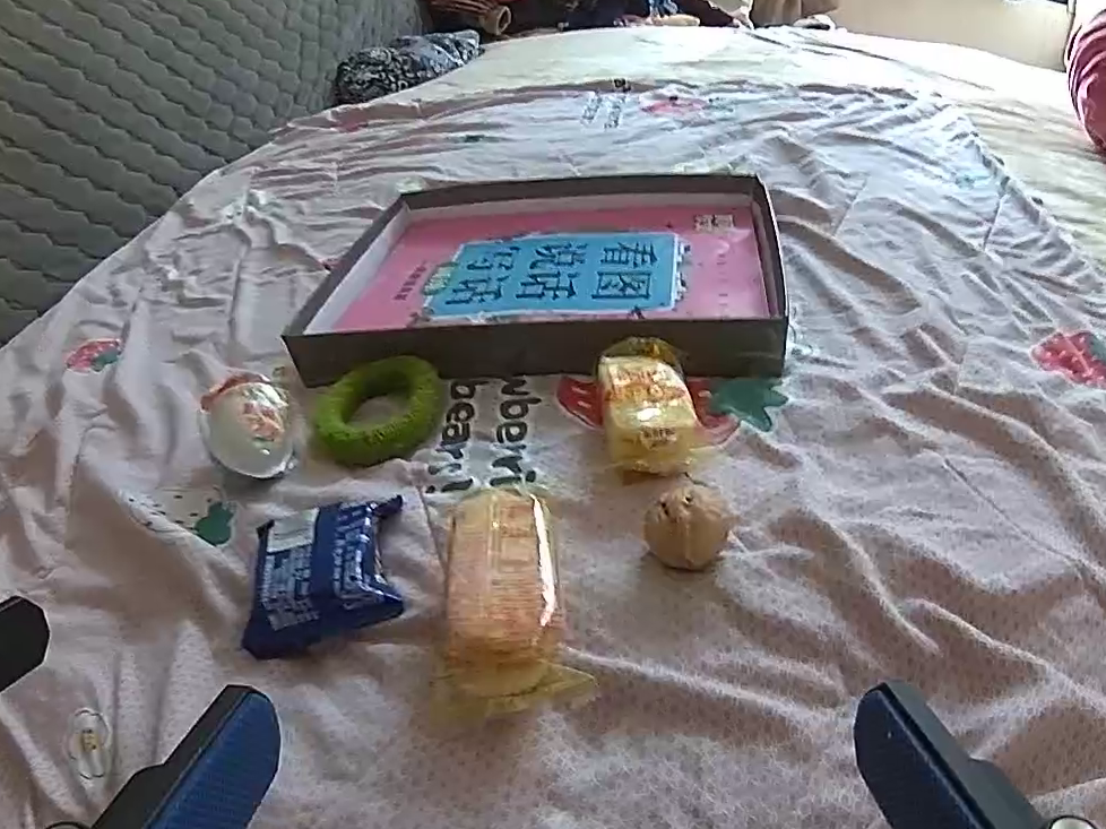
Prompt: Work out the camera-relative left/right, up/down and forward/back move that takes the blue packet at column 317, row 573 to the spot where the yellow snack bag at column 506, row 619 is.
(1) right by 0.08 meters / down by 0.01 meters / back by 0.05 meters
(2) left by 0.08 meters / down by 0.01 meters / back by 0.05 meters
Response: 1

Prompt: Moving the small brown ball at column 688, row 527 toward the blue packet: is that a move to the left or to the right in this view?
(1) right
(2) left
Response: 2

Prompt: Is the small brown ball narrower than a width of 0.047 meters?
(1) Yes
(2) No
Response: 1

